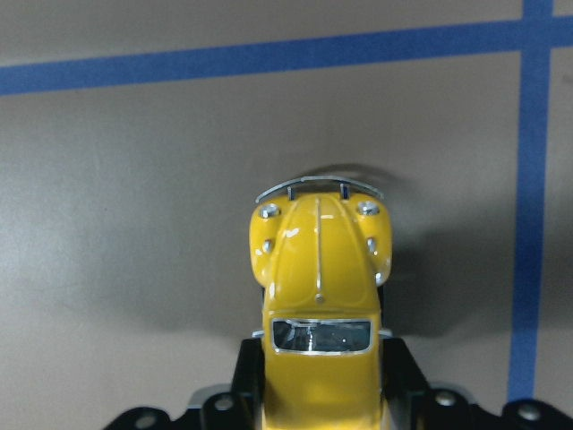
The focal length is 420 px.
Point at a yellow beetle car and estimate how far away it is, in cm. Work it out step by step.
Position in the image: (320, 232)
Opposite edges: (263, 303), (379, 303)
Size in the image = 379 - 263 = 116 px
Actual size: about 3.6 cm
Depth = focal length * actual size / size in the image = 420 * 3.6 / 116 = 13.0 cm
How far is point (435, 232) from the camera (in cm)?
15.7
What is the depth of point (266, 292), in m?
0.133
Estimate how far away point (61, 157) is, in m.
0.159
